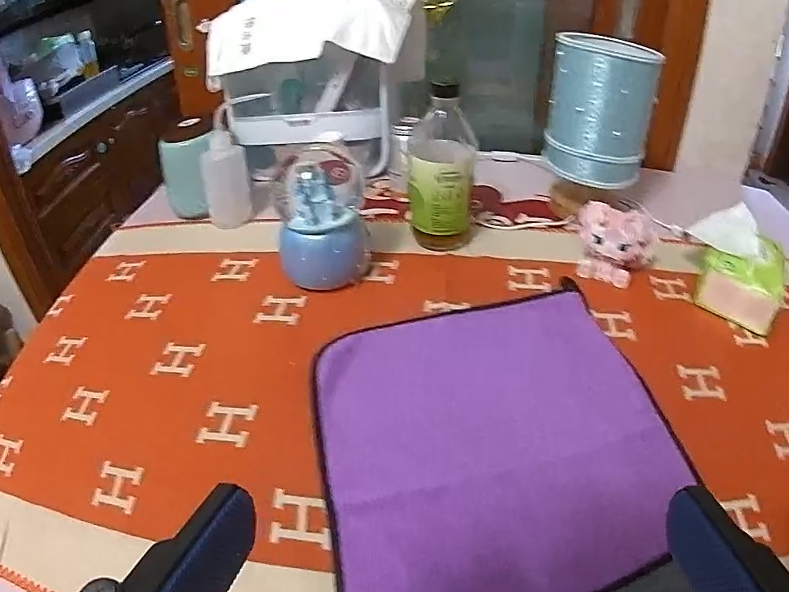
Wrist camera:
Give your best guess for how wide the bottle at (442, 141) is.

72 millimetres.

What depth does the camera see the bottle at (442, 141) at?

486 millimetres.

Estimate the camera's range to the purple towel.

374 millimetres.

